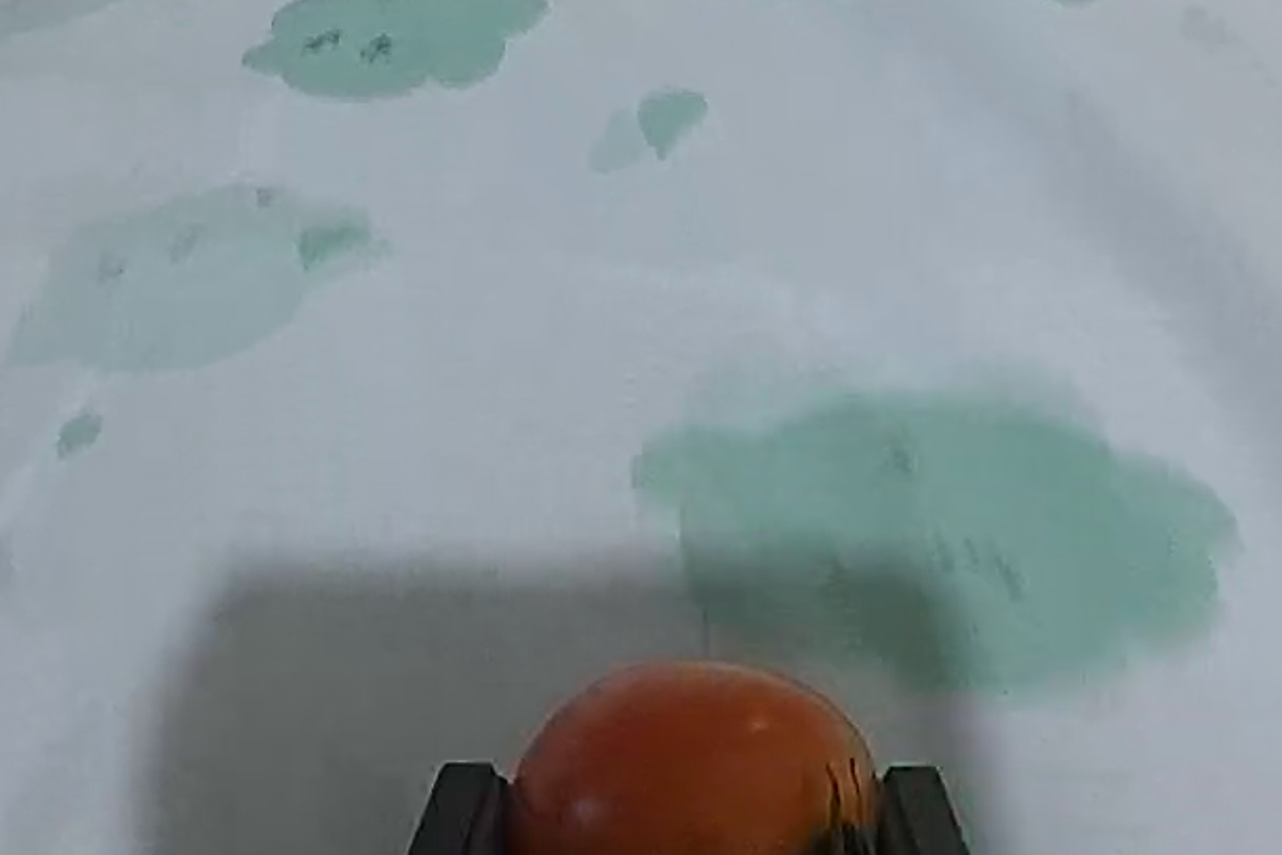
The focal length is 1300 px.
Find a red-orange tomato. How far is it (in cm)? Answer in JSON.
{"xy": [693, 832], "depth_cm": 10.3}
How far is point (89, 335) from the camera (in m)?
0.195
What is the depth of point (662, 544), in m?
0.156
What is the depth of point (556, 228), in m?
0.196
